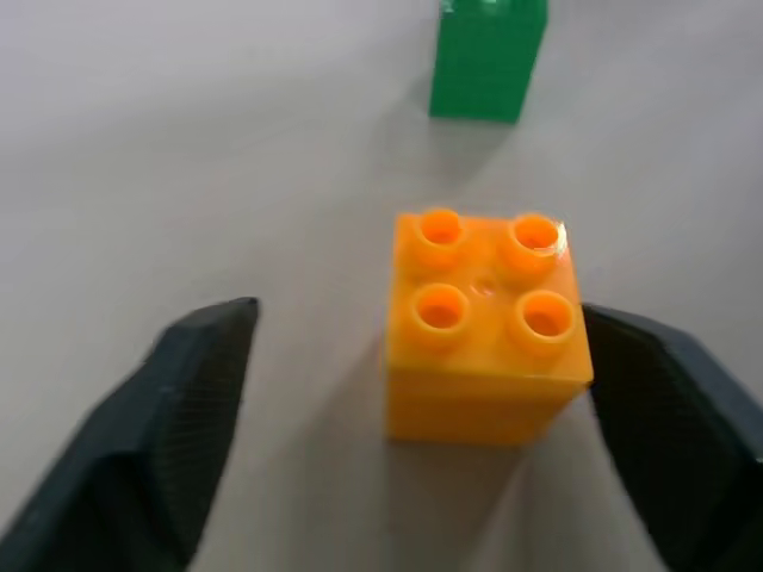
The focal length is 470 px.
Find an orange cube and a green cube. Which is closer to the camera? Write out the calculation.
Orange cube: at (489, 328), depth ≈ 7.8 cm
Green cube: at (487, 60), depth ≈ 14.5 cm
Comparison: 7.8 < 14.5
Closer: orange cube
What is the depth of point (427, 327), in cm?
7.4
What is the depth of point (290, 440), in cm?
9.8
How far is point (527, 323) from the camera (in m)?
0.078
